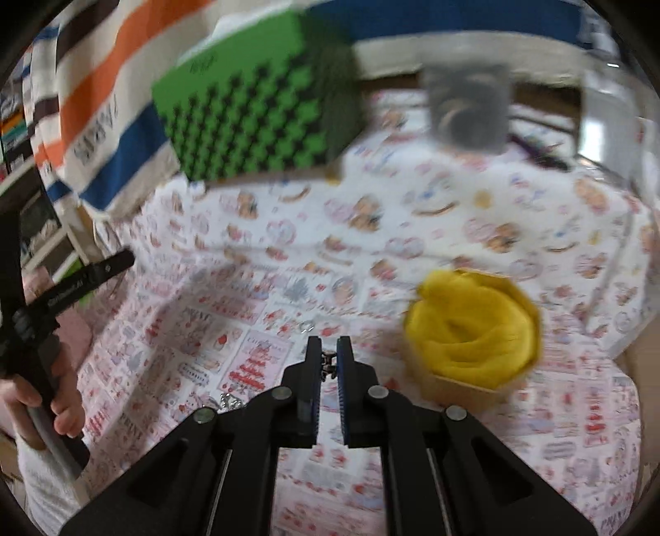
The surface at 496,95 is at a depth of 12.6 cm.
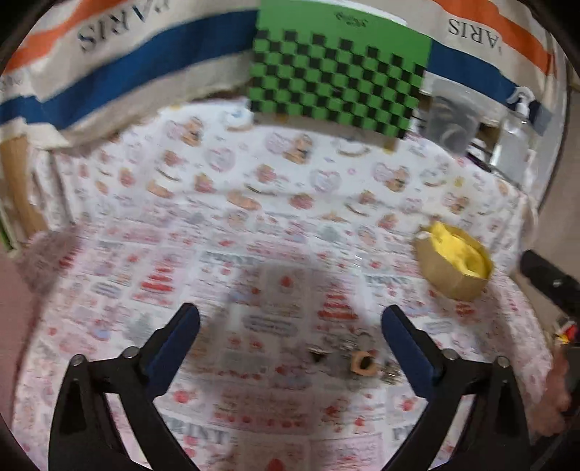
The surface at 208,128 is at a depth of 22.7 cm.
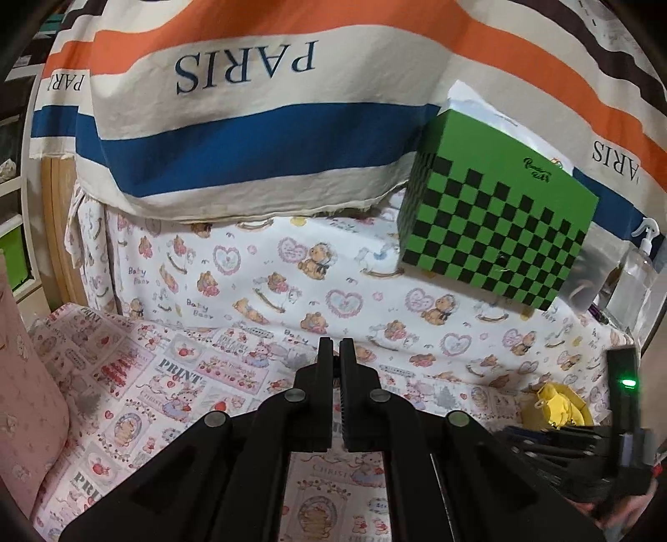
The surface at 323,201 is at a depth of 24.0 cm.
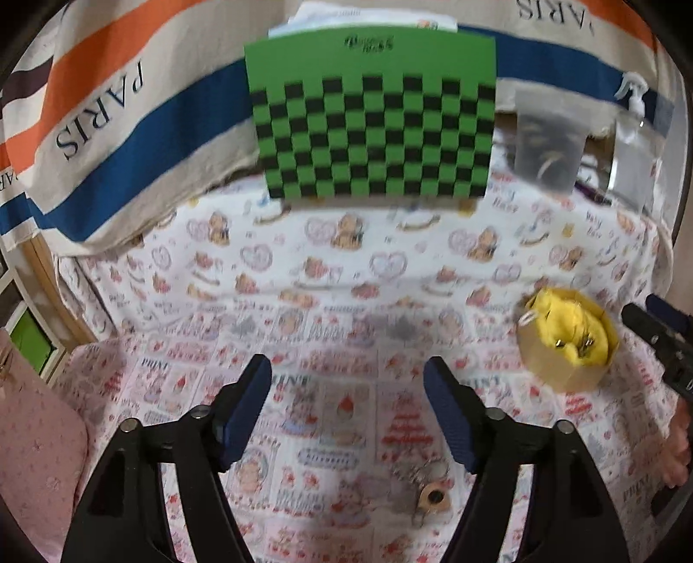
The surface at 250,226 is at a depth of 23.9 cm.
